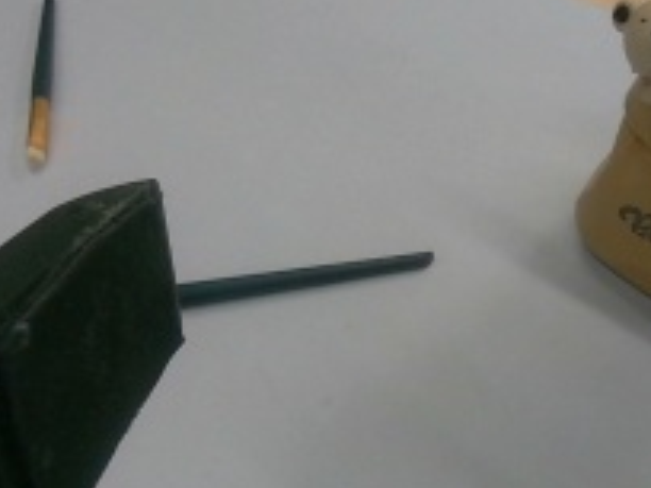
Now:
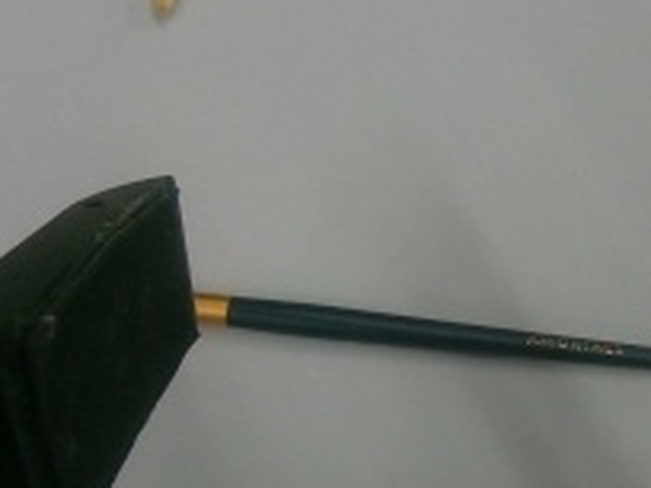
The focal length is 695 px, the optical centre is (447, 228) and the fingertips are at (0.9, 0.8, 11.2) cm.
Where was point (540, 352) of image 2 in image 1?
[346, 274]
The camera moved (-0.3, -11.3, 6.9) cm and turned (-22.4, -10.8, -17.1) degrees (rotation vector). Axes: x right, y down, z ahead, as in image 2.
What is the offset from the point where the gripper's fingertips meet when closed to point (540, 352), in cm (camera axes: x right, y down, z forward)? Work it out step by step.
In image 1: (346, 274)
Lens distortion: small
Corrected for the turn = (346, 274) rotated by (22.4, 10.8, 17.1) degrees = (508, -16)
Shift in y = -16 - 352 = -368 px
Pixels from centre = -16 - 228 = -244 px
Depth = (focal length * move down - pixels from centre * move ahead) / shift = (695 * (-11.3) - (-244) * 6.9) / (-368) = (-7853.5 - (-1683.6)) / (-368) = -6169.9 / (-368) = 16.8 cm
Right of the camera = (x - centre x) * depth / focal length = (540 - 447) * 16.8 / 695 = 2.2 cm
Down from the camera = (y - centre y) * depth / focal length = (352 - 228) * 16.8 / 695 = 3.0 cm
From the fingertips = (right, down, depth) - fingertips = (2.2, 3.0, 16.8) - (0.9, 0.8, 11.2) = (1.3, 2.2, 5.6) cm
Between the fingers? no
